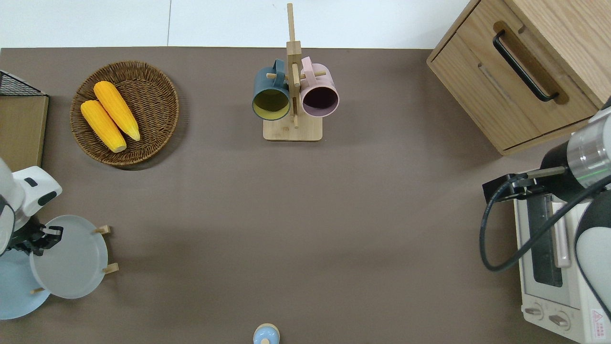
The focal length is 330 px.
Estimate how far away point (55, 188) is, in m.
0.567
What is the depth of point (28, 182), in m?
0.550
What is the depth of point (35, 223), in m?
0.584
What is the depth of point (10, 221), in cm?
45.6
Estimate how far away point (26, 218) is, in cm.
54.0
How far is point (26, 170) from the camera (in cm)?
56.5
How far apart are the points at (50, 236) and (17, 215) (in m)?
0.133
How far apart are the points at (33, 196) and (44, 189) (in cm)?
1.9
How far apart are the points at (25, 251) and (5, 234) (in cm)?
25.8
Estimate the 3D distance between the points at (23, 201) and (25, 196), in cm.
1.0
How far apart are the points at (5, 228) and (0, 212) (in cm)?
2.7
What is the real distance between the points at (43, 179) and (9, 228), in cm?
13.4
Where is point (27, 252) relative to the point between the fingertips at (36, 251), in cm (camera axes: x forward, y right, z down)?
-2.4, 0.3, -0.2
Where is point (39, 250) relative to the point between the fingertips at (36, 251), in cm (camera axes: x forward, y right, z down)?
-1.5, 2.0, -0.4
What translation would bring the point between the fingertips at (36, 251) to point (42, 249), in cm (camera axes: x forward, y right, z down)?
-1.6, 2.6, -0.8
